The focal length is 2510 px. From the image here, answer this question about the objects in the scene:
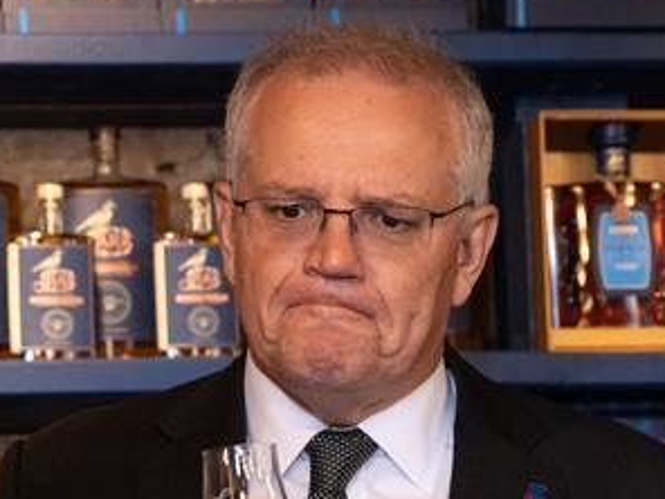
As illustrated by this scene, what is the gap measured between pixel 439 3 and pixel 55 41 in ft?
1.45

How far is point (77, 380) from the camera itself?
9.00ft

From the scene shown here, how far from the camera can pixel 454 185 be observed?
1971 millimetres

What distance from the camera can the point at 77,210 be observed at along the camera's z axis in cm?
291

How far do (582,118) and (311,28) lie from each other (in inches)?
35.0

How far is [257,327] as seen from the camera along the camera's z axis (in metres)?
1.91

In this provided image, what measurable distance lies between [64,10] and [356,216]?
0.99 m

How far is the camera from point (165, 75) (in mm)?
2891

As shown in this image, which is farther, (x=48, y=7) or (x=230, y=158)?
(x=48, y=7)

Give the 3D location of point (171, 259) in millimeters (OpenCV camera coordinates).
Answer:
(-183, 12, 2855)

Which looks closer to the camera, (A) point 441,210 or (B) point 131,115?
(A) point 441,210

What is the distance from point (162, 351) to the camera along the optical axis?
2.85m

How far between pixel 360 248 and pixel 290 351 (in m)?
0.09

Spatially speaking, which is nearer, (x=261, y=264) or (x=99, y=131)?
(x=261, y=264)

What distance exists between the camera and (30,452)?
2036mm

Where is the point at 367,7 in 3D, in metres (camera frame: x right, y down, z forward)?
(0.04, -0.27, 2.85)

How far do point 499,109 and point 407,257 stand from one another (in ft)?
3.90

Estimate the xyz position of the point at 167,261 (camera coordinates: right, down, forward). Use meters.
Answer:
(-0.19, 0.01, 2.86)

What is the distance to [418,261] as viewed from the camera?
192 cm

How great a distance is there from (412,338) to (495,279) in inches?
43.1

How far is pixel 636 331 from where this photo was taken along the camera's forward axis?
285 cm
